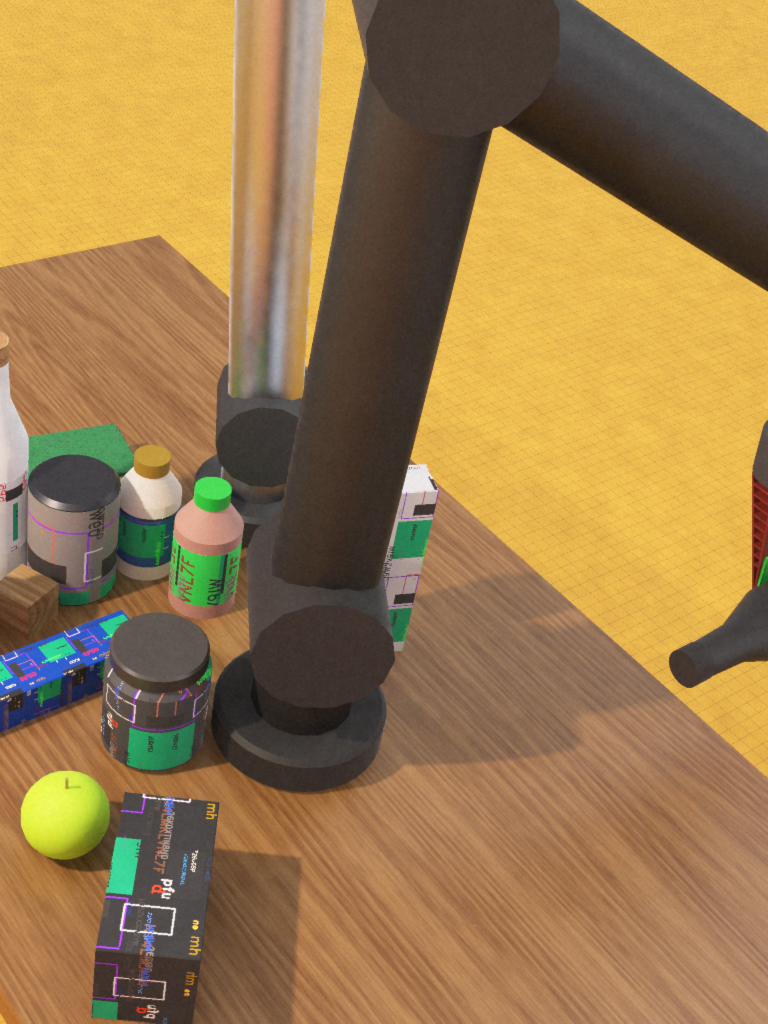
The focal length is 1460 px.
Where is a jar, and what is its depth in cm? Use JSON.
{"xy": [156, 691], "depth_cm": 104.4}
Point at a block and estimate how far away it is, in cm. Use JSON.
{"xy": [27, 601], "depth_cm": 116.6}
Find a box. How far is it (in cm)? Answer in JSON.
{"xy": [155, 910], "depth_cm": 91.7}
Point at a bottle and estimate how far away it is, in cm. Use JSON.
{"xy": [206, 552], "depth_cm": 119.1}
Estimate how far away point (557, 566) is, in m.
2.555
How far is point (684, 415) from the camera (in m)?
3.010
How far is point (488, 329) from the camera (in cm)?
315.6
